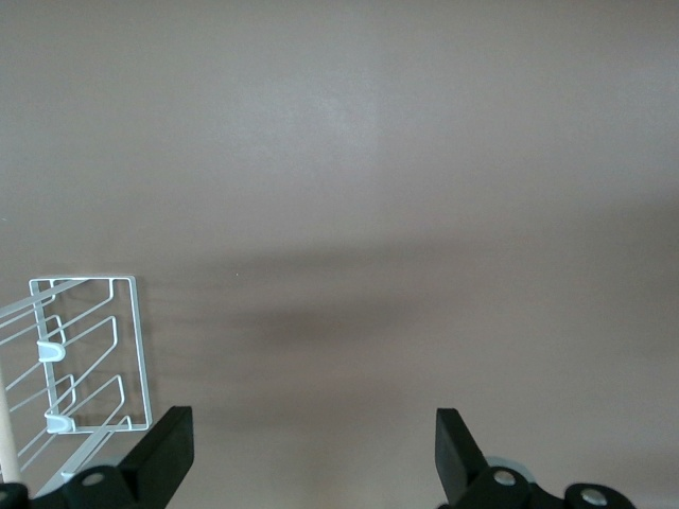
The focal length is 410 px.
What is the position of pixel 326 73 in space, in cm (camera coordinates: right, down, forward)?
(-2.1, -23.0, 50.8)

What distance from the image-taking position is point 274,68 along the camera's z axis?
1.654 ft

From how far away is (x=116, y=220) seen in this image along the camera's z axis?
1.758 ft

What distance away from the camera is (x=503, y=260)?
0.569 meters

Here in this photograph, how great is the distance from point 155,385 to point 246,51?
47.0 cm

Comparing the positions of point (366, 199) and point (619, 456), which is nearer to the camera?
point (366, 199)

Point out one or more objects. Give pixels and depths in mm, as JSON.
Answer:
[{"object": "rack", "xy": [80, 366], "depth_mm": 578}]

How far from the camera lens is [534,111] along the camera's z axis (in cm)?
52.7

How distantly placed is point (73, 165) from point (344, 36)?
378 millimetres

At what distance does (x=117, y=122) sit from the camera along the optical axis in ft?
1.674

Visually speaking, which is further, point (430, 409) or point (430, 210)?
point (430, 409)

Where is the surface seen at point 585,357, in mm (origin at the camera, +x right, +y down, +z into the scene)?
(359, 147, 605)

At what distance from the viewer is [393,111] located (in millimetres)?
521

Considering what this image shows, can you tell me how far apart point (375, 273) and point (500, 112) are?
26.4cm

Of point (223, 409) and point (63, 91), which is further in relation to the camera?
point (223, 409)

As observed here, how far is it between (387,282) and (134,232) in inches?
13.59

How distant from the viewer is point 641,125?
0.536 metres

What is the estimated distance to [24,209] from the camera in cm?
52.8
